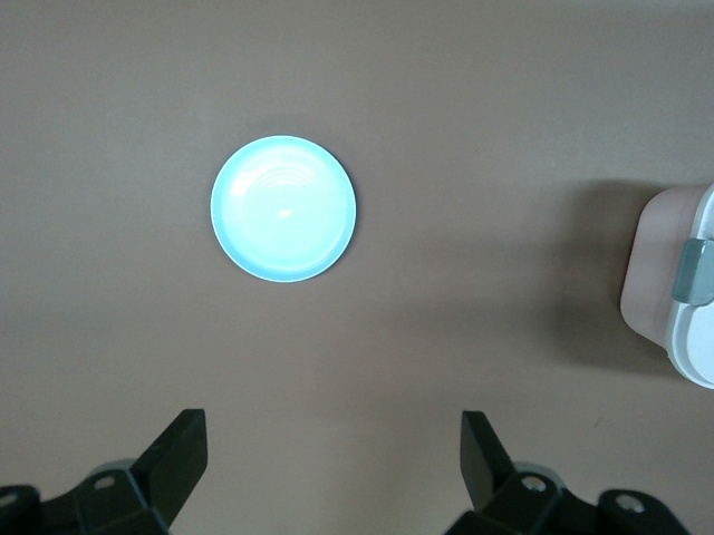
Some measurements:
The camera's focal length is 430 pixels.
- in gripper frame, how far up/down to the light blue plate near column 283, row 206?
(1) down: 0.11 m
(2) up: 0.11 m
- 2
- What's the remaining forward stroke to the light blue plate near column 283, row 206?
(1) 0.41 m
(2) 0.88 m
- 1
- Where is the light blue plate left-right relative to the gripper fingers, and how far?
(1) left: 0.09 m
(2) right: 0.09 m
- 1
